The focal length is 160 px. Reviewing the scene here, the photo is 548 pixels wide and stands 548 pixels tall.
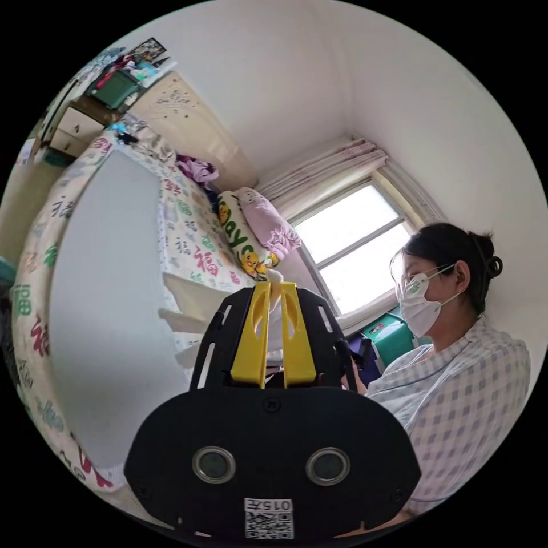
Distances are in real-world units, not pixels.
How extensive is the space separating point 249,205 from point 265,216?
0.158 meters

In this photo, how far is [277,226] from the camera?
119.4cm

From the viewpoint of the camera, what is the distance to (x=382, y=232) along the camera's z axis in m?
1.665

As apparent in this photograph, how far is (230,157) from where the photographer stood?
144.6 centimetres

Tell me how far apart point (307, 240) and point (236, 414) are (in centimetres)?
205.1

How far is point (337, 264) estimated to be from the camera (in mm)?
1848

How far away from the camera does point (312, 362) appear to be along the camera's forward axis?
0.066m

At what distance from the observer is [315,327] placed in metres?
0.083

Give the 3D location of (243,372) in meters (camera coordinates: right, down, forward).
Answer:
(-0.015, 0.040, 0.062)

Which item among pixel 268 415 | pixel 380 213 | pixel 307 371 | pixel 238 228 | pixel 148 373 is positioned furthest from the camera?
pixel 380 213

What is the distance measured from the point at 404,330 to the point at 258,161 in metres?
2.243

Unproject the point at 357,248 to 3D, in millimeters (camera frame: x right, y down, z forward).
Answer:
(960, -384, 1760)

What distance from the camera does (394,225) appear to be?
1.607 m

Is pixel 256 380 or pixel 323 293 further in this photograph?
pixel 323 293

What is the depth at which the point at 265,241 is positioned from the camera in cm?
120.1

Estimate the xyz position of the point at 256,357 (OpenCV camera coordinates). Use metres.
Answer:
(-0.009, 0.035, 0.069)

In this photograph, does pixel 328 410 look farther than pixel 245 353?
No

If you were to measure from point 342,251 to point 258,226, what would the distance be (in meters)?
1.109

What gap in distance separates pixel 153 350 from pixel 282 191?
1.728 meters

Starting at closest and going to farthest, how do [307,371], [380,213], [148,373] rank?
1. [307,371]
2. [148,373]
3. [380,213]

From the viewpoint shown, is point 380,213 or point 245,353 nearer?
point 245,353

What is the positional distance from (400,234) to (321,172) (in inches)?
47.95

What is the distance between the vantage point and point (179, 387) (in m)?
0.309
